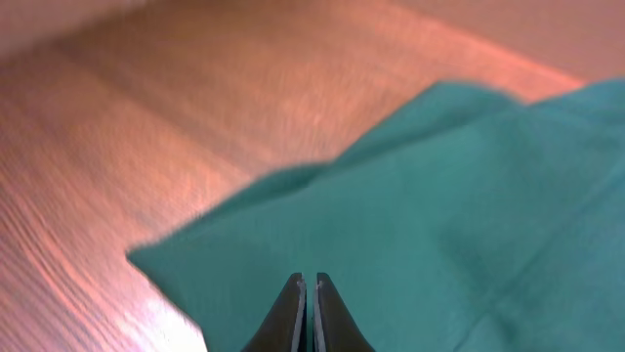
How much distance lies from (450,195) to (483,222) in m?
0.026

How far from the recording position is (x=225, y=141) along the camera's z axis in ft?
0.743

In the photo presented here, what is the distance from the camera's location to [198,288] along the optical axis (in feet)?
0.541

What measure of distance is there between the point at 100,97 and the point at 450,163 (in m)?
0.268

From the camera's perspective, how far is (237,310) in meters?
0.159

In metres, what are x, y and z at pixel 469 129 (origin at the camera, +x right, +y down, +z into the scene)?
(0.120, -0.036, 0.241)

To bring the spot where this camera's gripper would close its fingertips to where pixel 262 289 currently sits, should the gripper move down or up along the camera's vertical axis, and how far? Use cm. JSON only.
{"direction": "down", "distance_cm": 2.5}

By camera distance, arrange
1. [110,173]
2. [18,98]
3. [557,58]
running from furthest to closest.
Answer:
[557,58]
[18,98]
[110,173]

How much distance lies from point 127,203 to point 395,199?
166mm

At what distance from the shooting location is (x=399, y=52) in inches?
12.25

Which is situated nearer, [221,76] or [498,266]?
[498,266]

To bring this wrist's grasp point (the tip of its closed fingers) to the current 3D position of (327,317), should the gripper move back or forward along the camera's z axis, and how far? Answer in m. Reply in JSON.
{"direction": "back", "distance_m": 0.029}

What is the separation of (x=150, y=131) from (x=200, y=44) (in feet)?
0.372

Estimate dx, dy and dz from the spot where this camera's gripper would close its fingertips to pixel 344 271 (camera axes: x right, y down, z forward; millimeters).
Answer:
(18, 17, 77)

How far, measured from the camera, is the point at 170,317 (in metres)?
0.156

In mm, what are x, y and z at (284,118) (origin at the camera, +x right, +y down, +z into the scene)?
(-22, -45, 244)

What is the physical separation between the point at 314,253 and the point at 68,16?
0.297 metres

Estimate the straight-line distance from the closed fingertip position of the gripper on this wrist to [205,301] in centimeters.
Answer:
9.1

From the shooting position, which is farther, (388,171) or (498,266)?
(388,171)

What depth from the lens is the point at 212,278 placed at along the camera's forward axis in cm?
16.8

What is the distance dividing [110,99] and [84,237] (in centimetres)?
11.8

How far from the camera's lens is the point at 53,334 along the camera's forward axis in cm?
14.8

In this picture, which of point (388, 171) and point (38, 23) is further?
point (38, 23)

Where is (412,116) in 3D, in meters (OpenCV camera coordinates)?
(0.079, -0.047, 0.250)

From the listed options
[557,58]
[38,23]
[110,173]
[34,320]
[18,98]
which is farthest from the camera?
[557,58]

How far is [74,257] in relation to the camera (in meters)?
0.170

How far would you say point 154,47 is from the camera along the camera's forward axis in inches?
11.26
